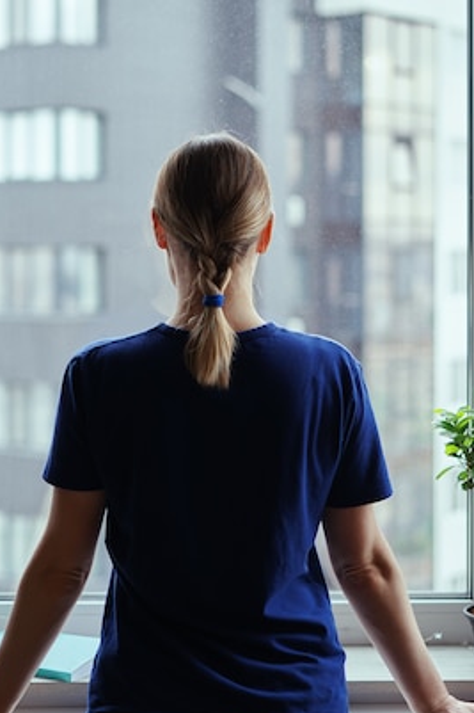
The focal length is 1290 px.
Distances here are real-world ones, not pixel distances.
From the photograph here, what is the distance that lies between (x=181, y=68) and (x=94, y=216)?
0.95 feet

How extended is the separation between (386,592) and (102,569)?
23.7 inches

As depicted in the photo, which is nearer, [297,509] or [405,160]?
[297,509]

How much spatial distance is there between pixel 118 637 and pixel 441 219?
37.1 inches

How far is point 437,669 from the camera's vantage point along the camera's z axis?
1.94 metres

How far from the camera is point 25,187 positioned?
2.15m

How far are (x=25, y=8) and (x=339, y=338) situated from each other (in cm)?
77

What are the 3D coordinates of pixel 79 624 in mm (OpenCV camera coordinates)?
(-265, 449, 2172)

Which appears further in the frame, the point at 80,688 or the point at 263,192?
the point at 80,688

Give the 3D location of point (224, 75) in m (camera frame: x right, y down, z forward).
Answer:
(-0.02, -0.47, 2.16)

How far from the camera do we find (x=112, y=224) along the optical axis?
2.16 meters

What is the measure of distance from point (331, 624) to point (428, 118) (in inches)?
36.2

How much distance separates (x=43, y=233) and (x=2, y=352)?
212 millimetres

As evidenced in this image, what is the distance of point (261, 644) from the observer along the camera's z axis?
63.2 inches

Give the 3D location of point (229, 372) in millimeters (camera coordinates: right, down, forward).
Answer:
(-9, 20, 1597)

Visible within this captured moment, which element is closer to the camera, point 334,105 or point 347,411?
point 347,411

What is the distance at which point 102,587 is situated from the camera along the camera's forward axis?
219 centimetres

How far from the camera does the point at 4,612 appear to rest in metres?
2.17

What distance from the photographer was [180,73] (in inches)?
84.8

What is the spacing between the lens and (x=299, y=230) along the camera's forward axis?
7.14 ft

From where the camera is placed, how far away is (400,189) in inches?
86.2
